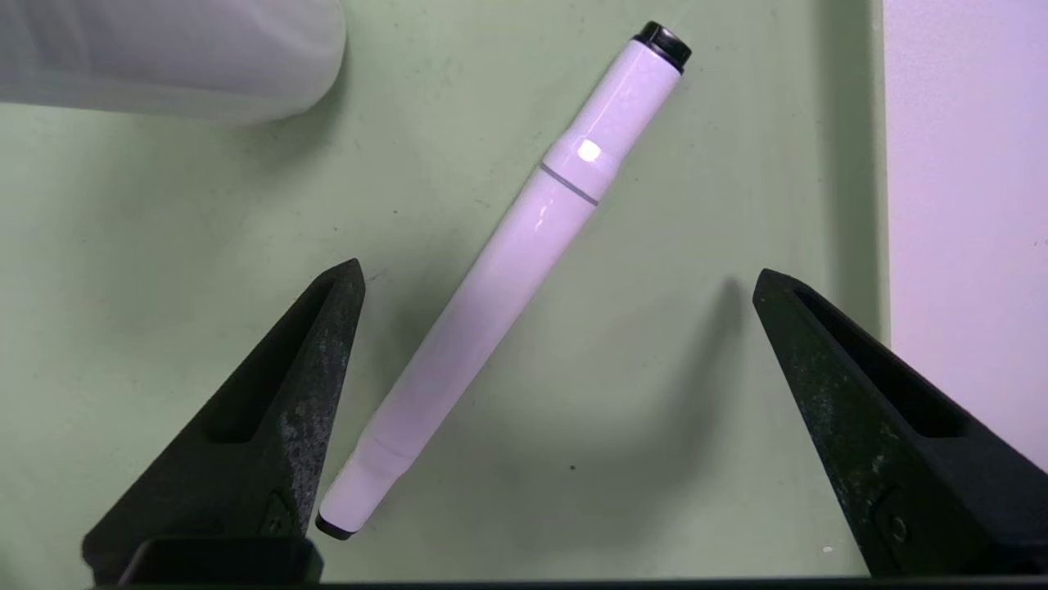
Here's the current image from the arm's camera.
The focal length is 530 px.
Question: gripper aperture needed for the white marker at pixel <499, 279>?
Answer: I'd estimate 1.5 cm.

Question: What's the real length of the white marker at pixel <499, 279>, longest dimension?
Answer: It's about 15.2 cm long.

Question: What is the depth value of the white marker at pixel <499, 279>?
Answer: The white marker at pixel <499, 279> sits about 12.2 cm away.

